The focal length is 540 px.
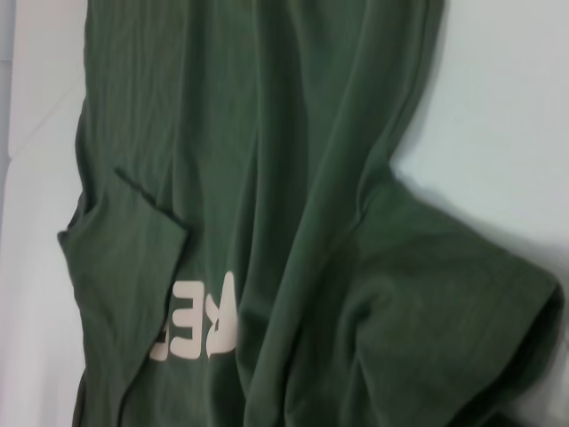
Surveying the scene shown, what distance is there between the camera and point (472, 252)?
22.4 centimetres

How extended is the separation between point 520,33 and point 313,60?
124 millimetres

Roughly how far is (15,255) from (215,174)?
0.550 metres

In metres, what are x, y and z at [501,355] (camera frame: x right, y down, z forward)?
(0.081, 0.053, 0.207)

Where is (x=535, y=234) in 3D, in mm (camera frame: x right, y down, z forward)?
(94, 7, 209)

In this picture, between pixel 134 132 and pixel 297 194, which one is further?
pixel 134 132

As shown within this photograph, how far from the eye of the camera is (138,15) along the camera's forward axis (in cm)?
53.2

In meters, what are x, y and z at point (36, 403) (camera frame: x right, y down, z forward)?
(-0.300, 0.222, 0.643)

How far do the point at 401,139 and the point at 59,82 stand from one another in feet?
1.966

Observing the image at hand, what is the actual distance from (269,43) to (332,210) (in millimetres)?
127

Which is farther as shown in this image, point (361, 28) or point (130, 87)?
point (130, 87)

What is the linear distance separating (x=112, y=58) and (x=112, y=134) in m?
0.089

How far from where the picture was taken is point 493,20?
234mm

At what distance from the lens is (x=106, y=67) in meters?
0.580

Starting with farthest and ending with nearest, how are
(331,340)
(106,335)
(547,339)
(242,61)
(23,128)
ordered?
1. (23,128)
2. (106,335)
3. (242,61)
4. (331,340)
5. (547,339)

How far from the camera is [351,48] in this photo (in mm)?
296

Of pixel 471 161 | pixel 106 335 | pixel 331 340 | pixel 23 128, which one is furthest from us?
pixel 23 128

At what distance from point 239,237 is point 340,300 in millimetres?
91

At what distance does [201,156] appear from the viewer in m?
0.402

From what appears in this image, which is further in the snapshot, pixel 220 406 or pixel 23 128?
pixel 23 128

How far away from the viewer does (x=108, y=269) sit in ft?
1.616

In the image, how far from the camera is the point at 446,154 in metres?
0.244

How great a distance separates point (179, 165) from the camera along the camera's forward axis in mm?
411
